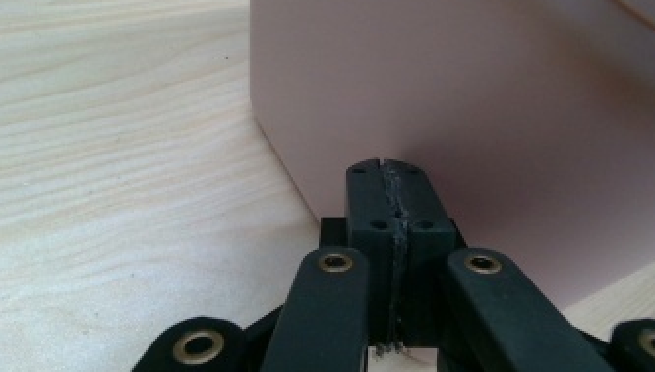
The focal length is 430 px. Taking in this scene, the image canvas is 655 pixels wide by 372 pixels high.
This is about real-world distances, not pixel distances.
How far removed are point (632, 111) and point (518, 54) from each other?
0.063ft

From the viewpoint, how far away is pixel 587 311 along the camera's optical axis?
17.1cm

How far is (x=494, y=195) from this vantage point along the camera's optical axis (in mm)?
87

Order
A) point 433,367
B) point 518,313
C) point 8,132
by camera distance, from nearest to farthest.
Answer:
point 518,313
point 433,367
point 8,132

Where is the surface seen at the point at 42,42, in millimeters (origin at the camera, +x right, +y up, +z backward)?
(-138, 70, -210)

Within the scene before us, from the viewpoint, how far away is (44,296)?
14.3 cm

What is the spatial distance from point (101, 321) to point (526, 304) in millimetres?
131

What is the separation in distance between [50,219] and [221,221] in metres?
0.060

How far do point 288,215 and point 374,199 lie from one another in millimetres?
88

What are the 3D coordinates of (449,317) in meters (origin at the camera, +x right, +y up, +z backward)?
(0.022, -0.023, -0.075)

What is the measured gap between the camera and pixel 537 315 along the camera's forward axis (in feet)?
0.196

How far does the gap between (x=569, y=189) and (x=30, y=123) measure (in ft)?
0.657

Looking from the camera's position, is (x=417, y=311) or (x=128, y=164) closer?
(x=417, y=311)

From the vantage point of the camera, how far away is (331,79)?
4.81 inches

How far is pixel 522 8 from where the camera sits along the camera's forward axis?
2.57 inches

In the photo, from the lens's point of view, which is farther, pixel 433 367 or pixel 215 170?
pixel 215 170

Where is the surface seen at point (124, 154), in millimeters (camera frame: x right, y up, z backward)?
(-84, 13, -180)

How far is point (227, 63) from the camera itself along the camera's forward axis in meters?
0.222

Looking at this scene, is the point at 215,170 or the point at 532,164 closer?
the point at 532,164

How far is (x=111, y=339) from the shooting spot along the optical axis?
0.453 feet

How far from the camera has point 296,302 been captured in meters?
0.065

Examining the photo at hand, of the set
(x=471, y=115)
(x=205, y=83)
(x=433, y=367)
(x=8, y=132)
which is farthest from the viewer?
(x=205, y=83)

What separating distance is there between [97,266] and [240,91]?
0.338ft
